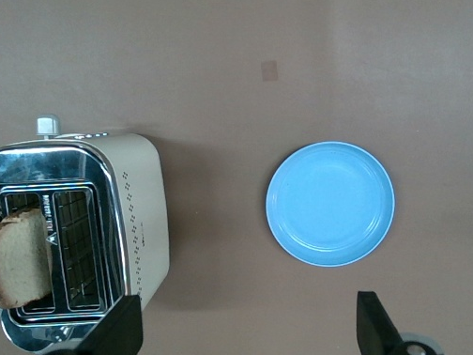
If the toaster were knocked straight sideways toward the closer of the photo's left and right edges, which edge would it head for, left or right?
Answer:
Left.
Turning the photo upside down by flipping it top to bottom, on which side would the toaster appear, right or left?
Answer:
Left.
